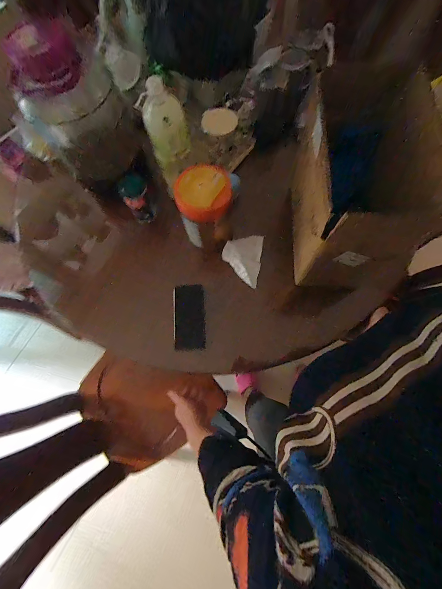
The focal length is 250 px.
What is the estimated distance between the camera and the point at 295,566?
12.9 centimetres

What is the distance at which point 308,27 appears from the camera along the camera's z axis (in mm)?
642

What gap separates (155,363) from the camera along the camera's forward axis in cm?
107.3

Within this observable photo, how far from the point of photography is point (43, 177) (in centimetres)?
140.5

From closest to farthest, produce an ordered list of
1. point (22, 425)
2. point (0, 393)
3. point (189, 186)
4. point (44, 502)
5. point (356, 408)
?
point (356, 408) → point (189, 186) → point (44, 502) → point (22, 425) → point (0, 393)

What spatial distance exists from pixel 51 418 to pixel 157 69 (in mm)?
1146

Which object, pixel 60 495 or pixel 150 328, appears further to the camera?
pixel 150 328

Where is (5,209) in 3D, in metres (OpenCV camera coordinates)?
(-1.242, -0.490, 1.420)

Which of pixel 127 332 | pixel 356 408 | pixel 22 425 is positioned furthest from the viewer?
pixel 127 332

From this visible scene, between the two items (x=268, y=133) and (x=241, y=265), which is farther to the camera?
(x=268, y=133)

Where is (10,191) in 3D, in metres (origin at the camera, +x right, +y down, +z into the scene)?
(-1.167, -0.570, 1.368)

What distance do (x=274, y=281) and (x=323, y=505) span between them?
27.92 inches

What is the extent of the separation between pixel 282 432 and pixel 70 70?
0.74 meters

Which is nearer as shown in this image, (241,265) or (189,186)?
(189,186)

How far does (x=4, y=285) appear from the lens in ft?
3.06

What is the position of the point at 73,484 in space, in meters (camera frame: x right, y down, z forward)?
(-0.432, 0.557, 0.722)

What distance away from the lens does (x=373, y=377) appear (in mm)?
216

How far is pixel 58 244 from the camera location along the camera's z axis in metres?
1.68

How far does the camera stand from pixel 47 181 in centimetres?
142.8

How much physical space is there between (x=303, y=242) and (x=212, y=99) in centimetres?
63.0

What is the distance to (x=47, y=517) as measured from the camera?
61.1cm

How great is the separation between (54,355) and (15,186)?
1.23 metres

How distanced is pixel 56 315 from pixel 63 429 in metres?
0.44
